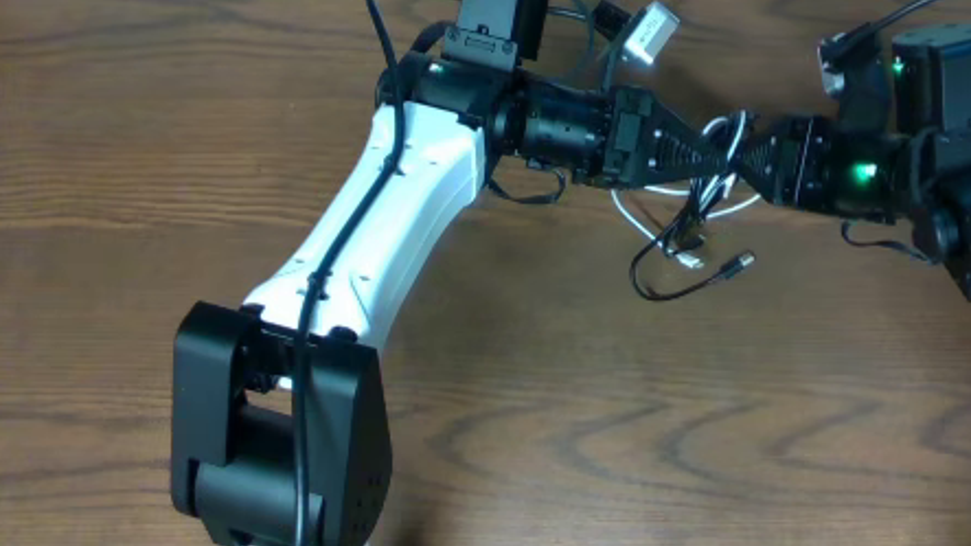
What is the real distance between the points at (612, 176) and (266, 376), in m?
0.273
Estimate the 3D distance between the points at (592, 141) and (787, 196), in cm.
14.2
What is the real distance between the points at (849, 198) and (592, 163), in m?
0.181
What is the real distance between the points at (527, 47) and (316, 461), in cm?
33.3
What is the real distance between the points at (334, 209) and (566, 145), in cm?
21.0
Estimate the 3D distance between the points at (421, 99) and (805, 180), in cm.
27.3
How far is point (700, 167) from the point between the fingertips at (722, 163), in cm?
2.2
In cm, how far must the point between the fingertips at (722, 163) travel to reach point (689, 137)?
3.6
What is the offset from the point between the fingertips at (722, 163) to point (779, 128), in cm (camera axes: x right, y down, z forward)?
4.1, -2.5, -0.9
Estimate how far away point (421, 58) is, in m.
0.621
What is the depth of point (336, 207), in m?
0.531
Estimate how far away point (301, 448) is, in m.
0.469
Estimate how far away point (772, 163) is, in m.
0.802
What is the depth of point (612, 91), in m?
0.686
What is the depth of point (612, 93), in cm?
68.4
